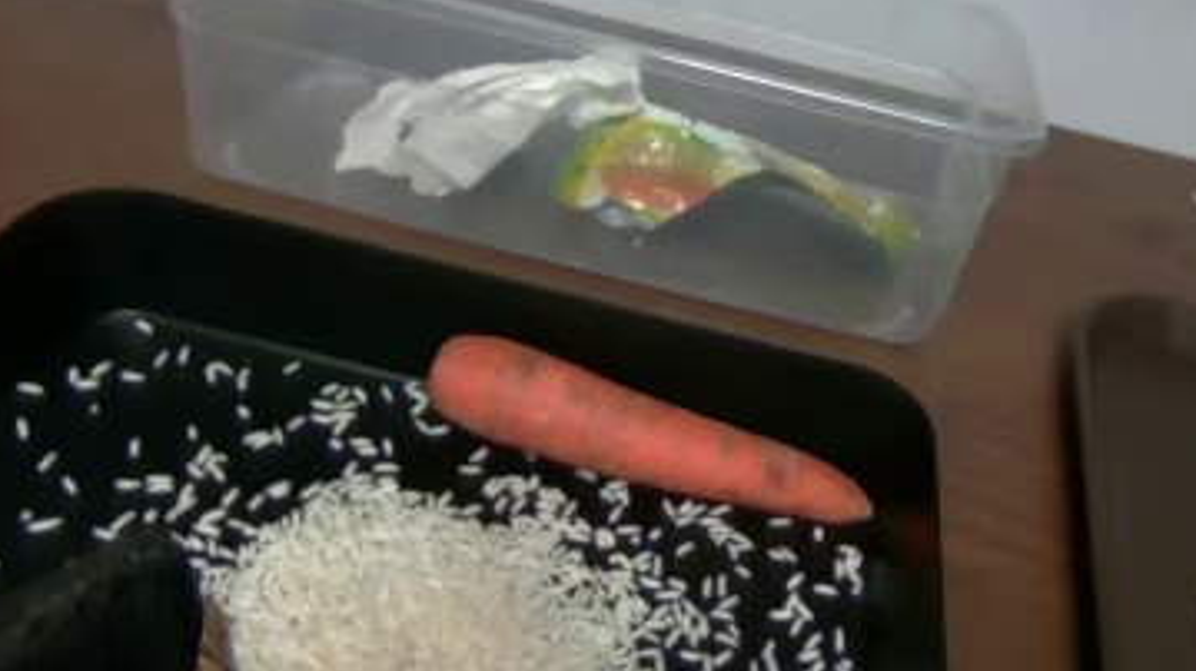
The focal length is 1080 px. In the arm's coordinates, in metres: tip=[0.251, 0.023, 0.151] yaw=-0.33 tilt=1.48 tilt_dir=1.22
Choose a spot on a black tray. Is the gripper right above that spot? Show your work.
Black tray: pixel (114, 264)
Going straight down, the gripper lands: below the image
Offset right in the image: about -0.158 m
Offset up in the image: about 0.209 m
Image right, in the arm's axes = (cos(yaw), sin(yaw)) = (cos(-0.33), sin(-0.33)) = (0.946, -0.324)
Image up, in the arm's axes = (-sin(yaw), cos(yaw)) = (0.324, 0.946)
Move = offset right * image right + offset up * image up = -0.158 * (0.946, -0.324) + 0.209 * (0.324, 0.946) = (-0.082, 0.249) m
Goal = tip + move = (0.251, 0.023) + (-0.082, 0.249) = (0.169, 0.272) m
Distance to move = sqrt((-0.082)^2 + 0.249^2) = 0.262 m
Lined up (within 0.02 m)? 0.262 >= 0.02, so no
